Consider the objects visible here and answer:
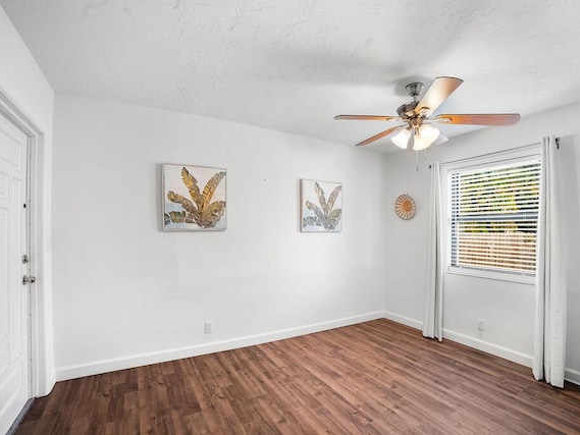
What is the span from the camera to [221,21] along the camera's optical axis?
5.31 feet

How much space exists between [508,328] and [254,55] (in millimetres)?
3500

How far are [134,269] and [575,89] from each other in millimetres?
4026

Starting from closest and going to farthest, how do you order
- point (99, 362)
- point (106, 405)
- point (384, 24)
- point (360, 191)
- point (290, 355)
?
point (384, 24) → point (106, 405) → point (99, 362) → point (290, 355) → point (360, 191)

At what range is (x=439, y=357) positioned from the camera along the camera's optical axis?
10.0 feet

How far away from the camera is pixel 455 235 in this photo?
3610mm

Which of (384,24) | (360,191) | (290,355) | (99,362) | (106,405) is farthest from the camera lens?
(360,191)

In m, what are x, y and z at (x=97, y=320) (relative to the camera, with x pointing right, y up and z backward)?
(-1.70, -0.91, -2.55)

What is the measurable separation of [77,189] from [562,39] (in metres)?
3.61

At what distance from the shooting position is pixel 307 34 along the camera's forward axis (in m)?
1.72

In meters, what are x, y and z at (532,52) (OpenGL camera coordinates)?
(1.53, 1.04, -1.88)

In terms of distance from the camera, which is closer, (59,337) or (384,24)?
(384,24)

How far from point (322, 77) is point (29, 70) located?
1.98 meters

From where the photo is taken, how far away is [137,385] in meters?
2.40

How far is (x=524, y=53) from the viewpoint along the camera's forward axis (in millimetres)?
1897

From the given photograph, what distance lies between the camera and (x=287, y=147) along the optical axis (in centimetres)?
356

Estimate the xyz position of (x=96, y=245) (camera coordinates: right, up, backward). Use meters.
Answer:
(-1.71, -0.24, -2.56)

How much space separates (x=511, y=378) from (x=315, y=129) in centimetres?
308

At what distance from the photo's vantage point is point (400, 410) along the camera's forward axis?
7.02 ft

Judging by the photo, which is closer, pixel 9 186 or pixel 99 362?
pixel 9 186

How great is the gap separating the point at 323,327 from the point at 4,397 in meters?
2.99

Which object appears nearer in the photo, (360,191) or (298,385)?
(298,385)

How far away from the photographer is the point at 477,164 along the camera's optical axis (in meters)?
3.34
